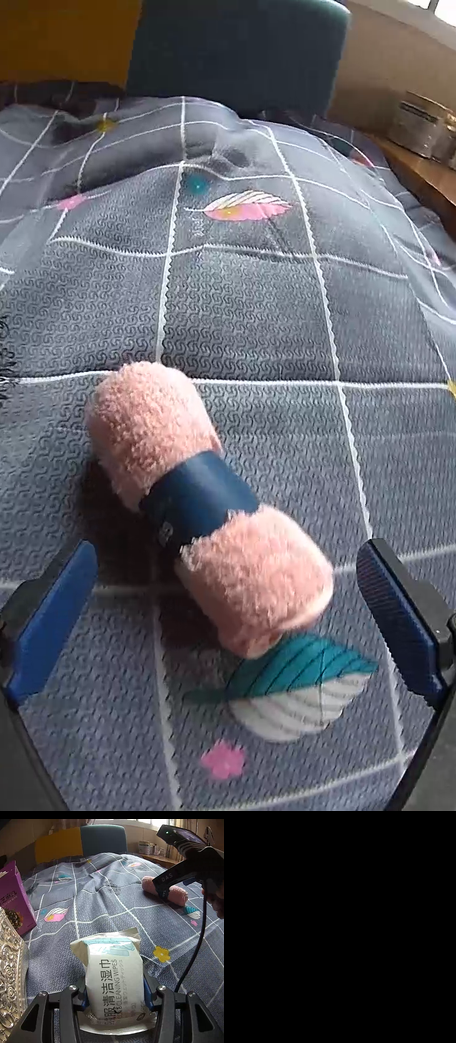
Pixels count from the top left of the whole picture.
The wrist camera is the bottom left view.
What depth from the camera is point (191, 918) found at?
0.19 meters

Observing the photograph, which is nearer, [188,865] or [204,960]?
[188,865]

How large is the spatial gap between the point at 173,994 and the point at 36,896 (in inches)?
16.79

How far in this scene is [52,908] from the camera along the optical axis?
21.9cm

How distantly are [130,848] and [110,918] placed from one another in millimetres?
1224

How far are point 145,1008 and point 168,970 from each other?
6.4 cm

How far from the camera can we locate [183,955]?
0.418 ft

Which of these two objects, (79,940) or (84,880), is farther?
(84,880)

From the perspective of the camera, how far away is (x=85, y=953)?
92 mm

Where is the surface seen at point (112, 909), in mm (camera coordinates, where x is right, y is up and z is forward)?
(0, 42, 205)

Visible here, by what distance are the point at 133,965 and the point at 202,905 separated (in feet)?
1.05

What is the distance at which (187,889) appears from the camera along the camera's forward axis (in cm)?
29.6

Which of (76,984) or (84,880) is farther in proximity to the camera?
(84,880)

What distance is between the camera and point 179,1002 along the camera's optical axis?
0.05 metres

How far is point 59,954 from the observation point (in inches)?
5.35

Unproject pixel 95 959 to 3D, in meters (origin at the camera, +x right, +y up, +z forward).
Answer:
(-0.014, -0.023, 0.085)

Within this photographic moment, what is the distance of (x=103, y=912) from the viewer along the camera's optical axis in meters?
0.20
